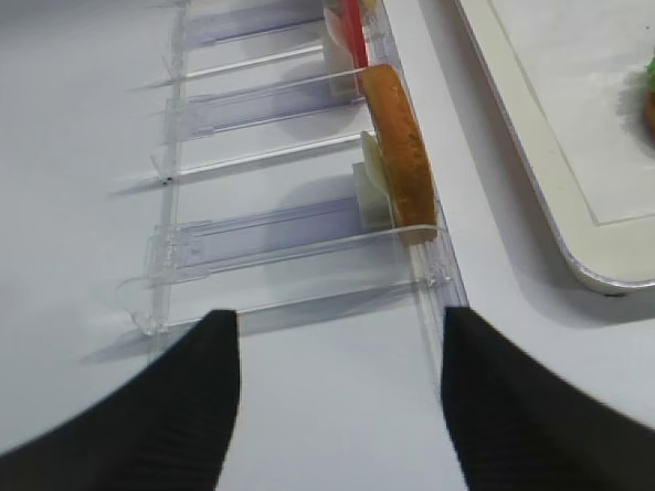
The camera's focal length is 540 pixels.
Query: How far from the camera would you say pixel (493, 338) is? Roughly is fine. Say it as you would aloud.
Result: Four inches.
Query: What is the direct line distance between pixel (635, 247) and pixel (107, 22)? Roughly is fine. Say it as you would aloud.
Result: Nineteen inches.
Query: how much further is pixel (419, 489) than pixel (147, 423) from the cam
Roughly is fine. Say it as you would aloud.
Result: Seven inches.
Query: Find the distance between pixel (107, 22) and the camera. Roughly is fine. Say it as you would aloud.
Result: Twenty inches.
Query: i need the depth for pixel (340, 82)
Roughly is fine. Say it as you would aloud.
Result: Fifteen inches.
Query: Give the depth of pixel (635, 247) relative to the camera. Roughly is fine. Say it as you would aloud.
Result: Twelve inches.
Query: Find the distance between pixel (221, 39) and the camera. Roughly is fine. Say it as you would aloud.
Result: Eighteen inches.
